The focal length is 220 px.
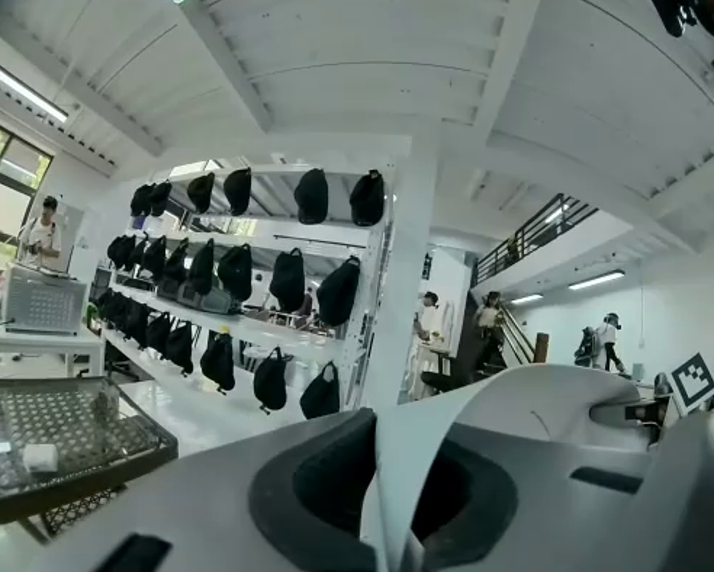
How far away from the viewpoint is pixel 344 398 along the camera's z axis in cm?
76.6

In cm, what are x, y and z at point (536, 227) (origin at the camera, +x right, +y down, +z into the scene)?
(380.9, -134.9, 385.9)

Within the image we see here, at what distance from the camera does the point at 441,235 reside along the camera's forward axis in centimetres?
762.5

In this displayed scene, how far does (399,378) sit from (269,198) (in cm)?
143.1

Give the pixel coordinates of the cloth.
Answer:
(409, 475)

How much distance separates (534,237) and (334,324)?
197.71 inches

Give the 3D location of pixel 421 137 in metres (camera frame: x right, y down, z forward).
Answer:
(0.481, -1.159, 1.503)

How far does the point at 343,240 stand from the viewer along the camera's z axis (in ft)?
19.712

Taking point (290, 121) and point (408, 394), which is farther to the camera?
point (408, 394)

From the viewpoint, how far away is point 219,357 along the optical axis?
2.682ft

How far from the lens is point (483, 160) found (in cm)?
147.7

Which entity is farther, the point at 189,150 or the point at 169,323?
the point at 189,150

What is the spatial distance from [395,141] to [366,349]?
1590 millimetres

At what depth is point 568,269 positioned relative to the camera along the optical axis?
2837 mm

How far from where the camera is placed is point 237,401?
0.957 metres

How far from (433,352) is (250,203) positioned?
2418 mm

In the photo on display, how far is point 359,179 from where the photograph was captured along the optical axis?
0.999 m
